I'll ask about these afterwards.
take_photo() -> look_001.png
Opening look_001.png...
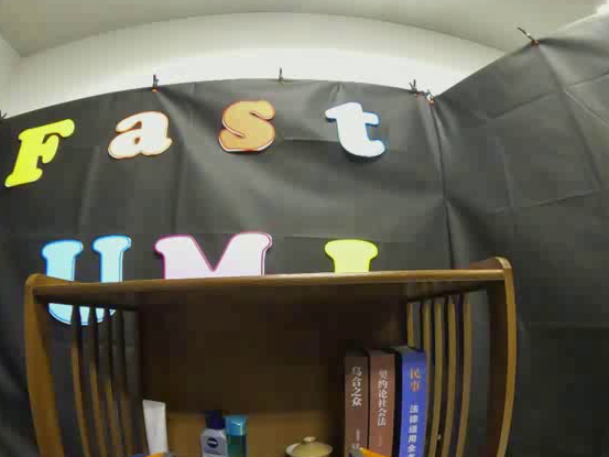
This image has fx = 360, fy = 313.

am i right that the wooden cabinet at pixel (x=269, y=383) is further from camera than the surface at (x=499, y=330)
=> Yes
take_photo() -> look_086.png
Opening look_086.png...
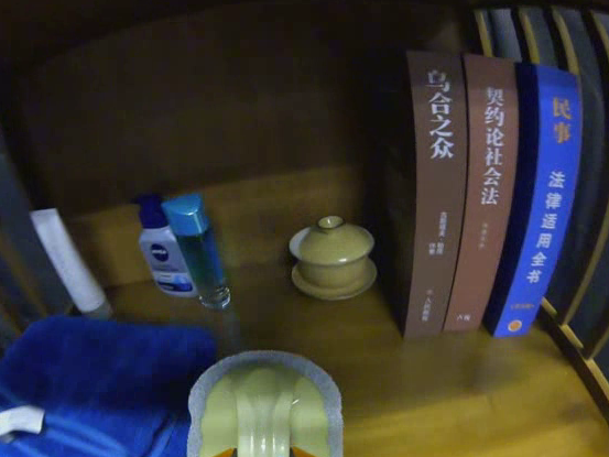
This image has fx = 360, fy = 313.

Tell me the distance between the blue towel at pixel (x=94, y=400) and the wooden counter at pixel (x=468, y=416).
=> ~0.271 meters
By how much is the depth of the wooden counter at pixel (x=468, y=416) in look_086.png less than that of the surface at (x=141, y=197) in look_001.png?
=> 0.873 meters
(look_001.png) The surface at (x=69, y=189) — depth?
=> ~1.056 meters
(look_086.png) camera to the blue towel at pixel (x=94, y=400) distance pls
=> ~0.185 meters
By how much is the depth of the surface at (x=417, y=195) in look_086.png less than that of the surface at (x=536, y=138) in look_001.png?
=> 0.701 meters
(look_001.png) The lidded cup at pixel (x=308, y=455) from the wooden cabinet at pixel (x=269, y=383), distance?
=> ~0.175 meters
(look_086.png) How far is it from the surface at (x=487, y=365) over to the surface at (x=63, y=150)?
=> ~0.489 meters
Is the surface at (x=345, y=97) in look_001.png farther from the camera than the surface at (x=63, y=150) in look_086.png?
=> Yes
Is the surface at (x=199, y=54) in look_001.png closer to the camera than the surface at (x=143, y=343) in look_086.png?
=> No
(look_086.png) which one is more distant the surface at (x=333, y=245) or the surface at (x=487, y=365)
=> The surface at (x=333, y=245)
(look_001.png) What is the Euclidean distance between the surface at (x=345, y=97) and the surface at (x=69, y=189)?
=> ~1.086 meters
